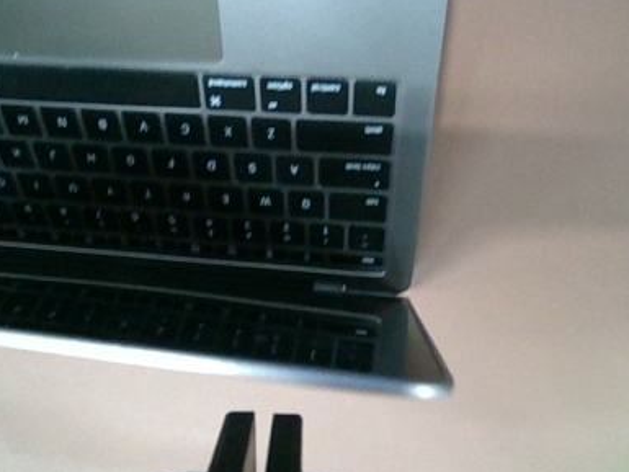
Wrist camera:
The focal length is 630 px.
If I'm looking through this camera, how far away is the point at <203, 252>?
About 31.7 cm
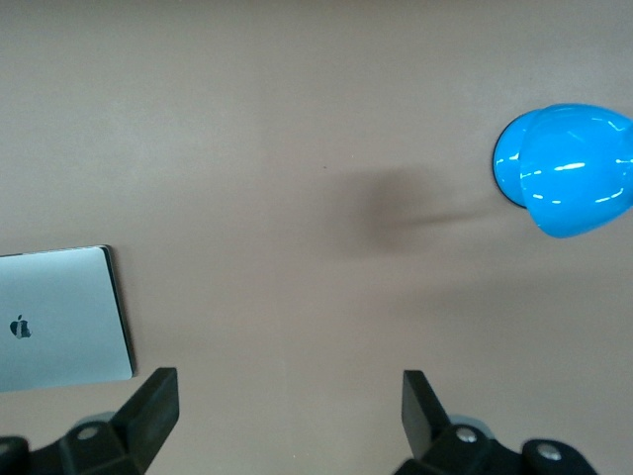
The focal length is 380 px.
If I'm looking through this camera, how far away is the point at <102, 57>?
About 52.3 cm
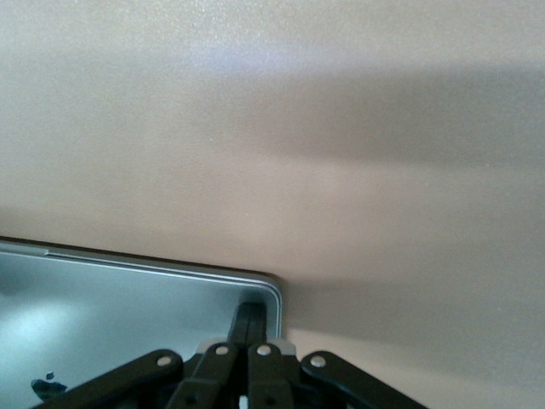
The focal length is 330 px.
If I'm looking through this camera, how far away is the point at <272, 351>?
About 11.7 cm
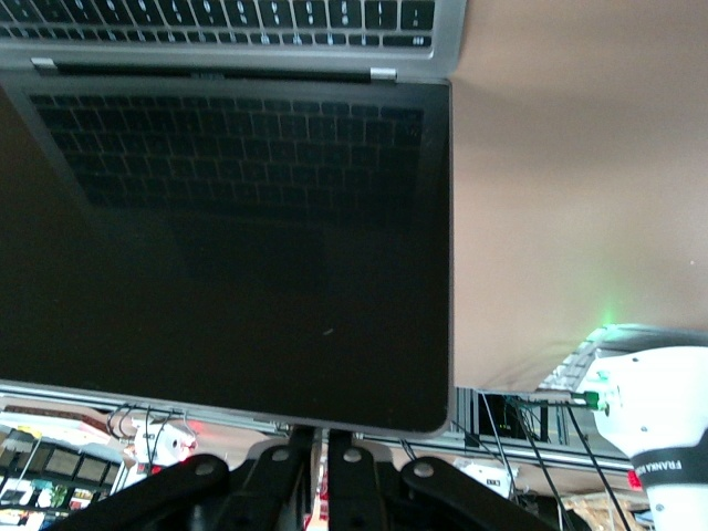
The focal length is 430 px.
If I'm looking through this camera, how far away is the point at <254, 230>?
About 18.6 cm
